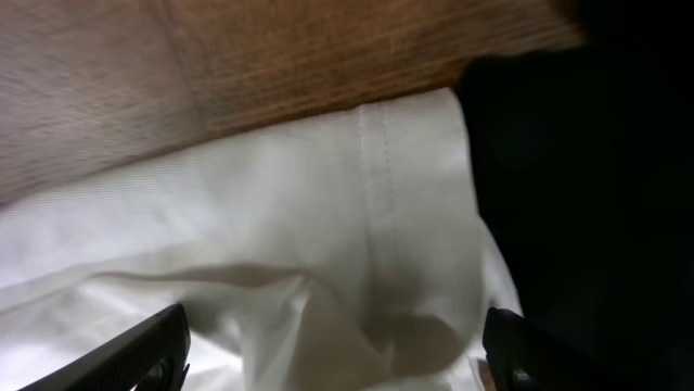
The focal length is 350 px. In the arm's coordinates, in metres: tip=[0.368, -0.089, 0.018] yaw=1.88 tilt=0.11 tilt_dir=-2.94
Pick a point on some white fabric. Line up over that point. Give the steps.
White fabric: pixel (299, 227)
Where the gripper would land: (342, 289)
Error right in the image ≈ -0.013 m
Error up in the image ≈ 0.020 m
Image right, in the arm's axes = (cos(yaw), sin(yaw)) = (cos(1.88), sin(1.88)) = (-0.304, 0.953)
Image up, in the arm's axes = (-sin(yaw), cos(yaw)) = (-0.953, -0.304)
Move = error right × image right + error up × image up = -0.013 × (-0.304, 0.953) + 0.020 × (-0.953, -0.304) = (-0.015, -0.018) m
Target = tip + move = (0.368, -0.089) + (-0.015, -0.018) = (0.353, -0.107) m
Distance to move = √((-0.015)² + (-0.018)²) = 0.023 m
Lined up to begin with (within 0.02 m)? 0.023 ≥ 0.02, so no
